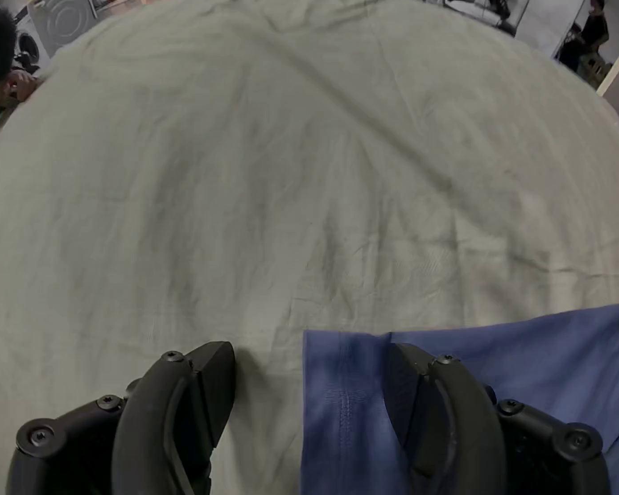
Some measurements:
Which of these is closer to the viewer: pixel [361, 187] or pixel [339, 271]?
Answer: pixel [339, 271]
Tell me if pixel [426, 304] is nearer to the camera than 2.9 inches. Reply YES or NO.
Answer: NO
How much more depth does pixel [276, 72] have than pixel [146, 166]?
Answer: 1.8 inches
